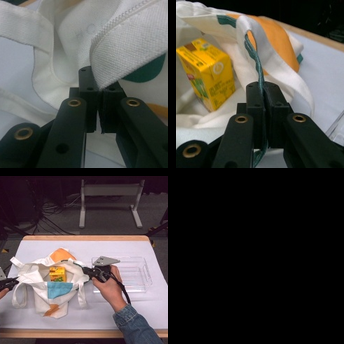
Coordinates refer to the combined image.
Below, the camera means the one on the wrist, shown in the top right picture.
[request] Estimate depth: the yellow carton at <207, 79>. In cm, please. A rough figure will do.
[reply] It's 17cm away.
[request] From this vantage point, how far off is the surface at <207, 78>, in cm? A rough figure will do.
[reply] The camera is 17cm from the surface at <207, 78>.
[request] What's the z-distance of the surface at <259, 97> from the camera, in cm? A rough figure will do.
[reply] 9cm from the camera.
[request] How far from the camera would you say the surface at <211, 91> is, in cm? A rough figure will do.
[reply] 19cm.
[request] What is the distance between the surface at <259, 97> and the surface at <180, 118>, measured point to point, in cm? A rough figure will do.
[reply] That's roughly 18cm.
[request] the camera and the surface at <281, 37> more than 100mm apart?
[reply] Yes.
